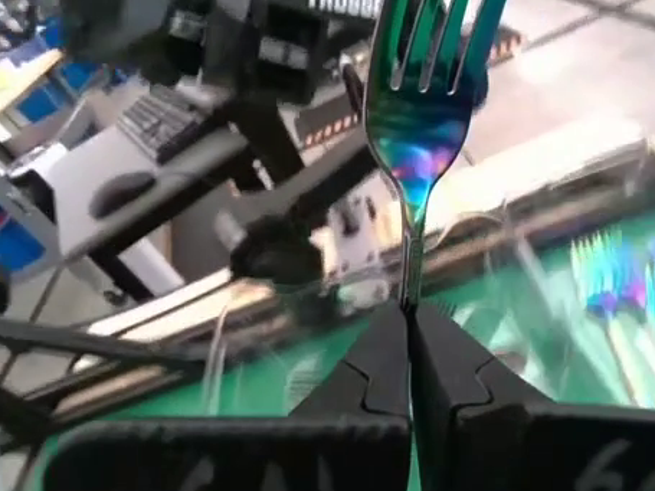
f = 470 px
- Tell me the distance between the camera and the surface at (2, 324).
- approximately 45.0 centimetres
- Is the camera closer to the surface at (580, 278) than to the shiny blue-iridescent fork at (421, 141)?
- no
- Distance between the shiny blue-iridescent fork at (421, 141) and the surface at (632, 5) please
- approximately 321.1 centimetres
